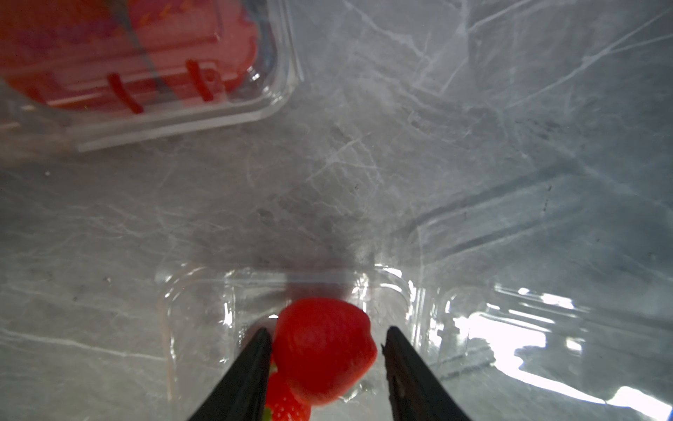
How far from the tips of my gripper is the strawberry seen at [325, 349]? In centimetres, please.

Looks like 0.8 centimeters.

